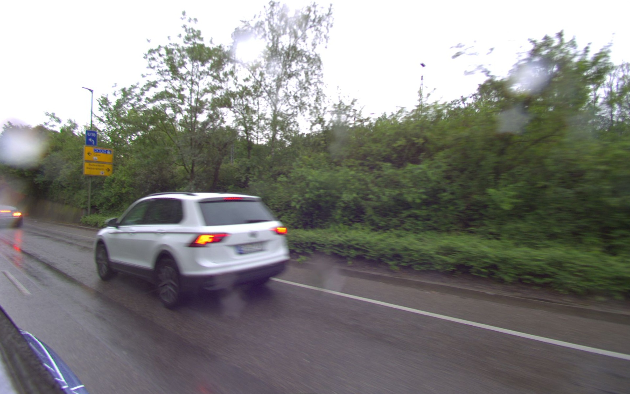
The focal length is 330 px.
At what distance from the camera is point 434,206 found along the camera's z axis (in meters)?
7.20

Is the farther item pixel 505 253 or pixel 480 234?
pixel 480 234

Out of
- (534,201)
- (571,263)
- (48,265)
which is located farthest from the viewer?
(48,265)

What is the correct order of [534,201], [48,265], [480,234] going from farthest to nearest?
[48,265], [480,234], [534,201]

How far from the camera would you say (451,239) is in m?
6.08

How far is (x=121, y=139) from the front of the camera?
20.4 meters

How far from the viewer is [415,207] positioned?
7.67 meters

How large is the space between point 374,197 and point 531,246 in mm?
3772

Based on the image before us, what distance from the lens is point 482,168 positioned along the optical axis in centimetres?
772

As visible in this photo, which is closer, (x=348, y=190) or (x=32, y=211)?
(x=348, y=190)

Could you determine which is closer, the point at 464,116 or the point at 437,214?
the point at 437,214

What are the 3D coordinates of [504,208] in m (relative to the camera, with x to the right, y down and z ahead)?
(3.51, 0.23, 5.91)

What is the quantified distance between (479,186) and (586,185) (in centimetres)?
188

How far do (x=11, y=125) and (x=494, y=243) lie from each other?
6996 cm

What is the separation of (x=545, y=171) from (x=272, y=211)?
16.5 ft

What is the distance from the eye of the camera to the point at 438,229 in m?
7.26

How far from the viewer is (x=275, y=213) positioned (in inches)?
151

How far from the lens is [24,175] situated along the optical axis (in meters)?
28.3

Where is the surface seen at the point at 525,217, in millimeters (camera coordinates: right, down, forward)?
(4007, 393, 6082)

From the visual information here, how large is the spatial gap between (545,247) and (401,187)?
330 cm

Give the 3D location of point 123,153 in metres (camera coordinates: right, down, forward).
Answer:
(-11.95, -2.67, 20.97)

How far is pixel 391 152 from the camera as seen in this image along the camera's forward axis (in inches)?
358

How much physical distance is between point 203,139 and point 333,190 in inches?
247
